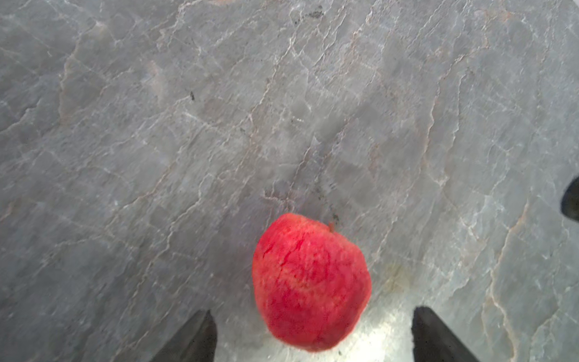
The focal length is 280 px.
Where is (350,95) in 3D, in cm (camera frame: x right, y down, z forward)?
(4.5, -5.8, 19.8)

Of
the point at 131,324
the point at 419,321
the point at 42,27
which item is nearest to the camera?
the point at 419,321

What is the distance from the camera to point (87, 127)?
163mm

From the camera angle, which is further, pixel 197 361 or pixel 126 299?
pixel 126 299

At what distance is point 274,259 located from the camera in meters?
0.122

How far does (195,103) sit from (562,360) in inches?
11.57

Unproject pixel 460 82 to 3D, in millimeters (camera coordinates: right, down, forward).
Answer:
(141, -76, 220)

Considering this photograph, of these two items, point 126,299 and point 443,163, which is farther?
point 443,163

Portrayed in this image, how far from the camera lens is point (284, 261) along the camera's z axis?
0.119 m

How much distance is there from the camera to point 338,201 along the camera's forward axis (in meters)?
0.181

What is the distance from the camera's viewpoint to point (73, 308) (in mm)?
146

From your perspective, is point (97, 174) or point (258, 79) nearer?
point (97, 174)

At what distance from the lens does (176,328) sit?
0.499 feet

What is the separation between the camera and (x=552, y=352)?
0.188m

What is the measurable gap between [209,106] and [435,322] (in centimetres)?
15.7

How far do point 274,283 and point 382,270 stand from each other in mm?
88

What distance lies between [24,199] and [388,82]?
229mm

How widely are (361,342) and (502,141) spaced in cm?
18.2

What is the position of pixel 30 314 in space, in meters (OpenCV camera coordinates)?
(-0.121, 0.058, 0.143)

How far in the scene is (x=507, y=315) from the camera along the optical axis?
18.7cm

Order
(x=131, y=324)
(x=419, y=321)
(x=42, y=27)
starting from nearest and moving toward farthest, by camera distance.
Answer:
(x=419, y=321) → (x=131, y=324) → (x=42, y=27)

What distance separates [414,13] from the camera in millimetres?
226
